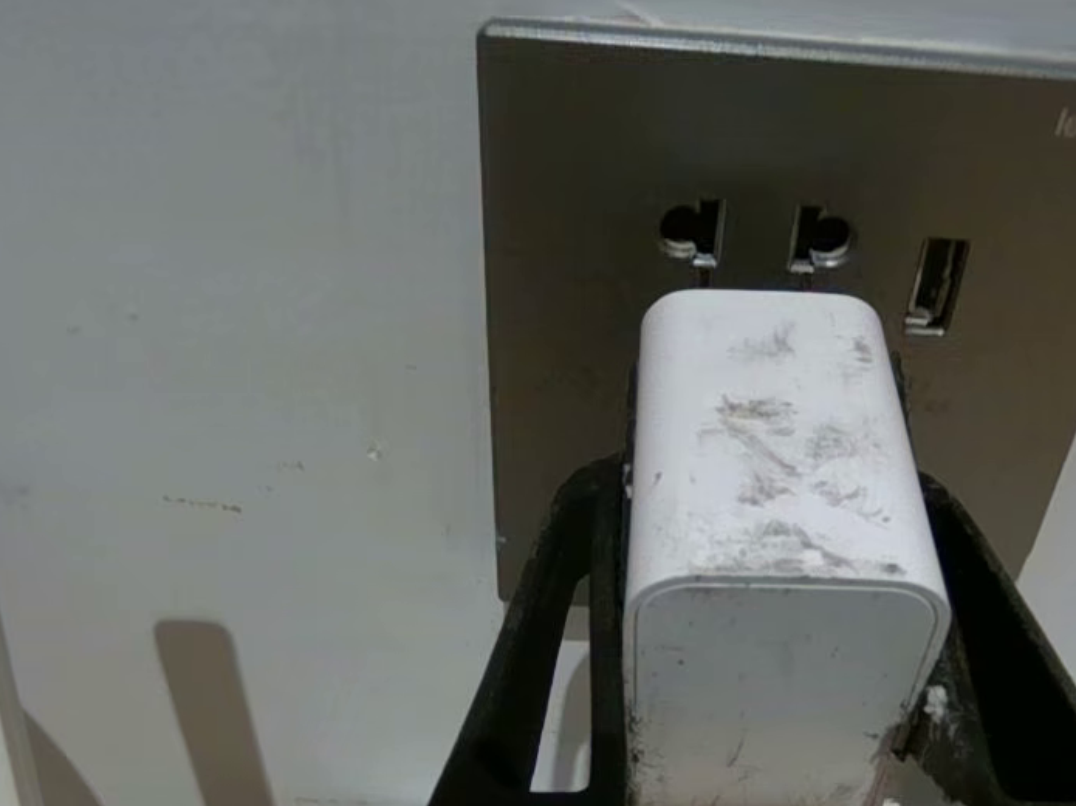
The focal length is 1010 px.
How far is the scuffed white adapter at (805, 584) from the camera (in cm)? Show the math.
Actual size ≈ 2.8 cm
Endpoints: (626, 584), (943, 584)
Size in the image = 943 - 626 = 317 px
Distance = focal length · actual size / size in the image = 1010 · 2.8 / 317 = 8.9 cm
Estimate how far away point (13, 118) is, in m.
0.127
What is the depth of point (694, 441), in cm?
9.9
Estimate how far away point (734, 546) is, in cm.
9.0
